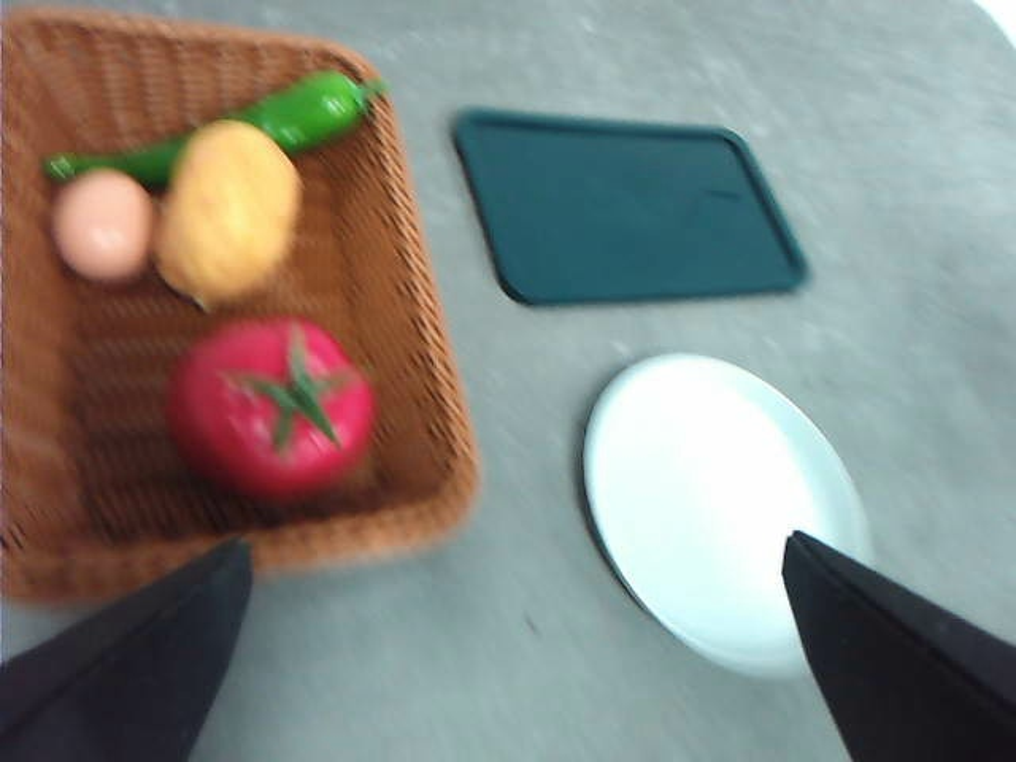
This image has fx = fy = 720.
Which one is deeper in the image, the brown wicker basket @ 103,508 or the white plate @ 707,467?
the white plate
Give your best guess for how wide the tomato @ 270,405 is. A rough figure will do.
Something like 8 cm.
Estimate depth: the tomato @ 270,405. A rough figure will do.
Looks like 30 cm.
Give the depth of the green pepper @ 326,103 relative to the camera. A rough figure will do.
Close to 40 cm.
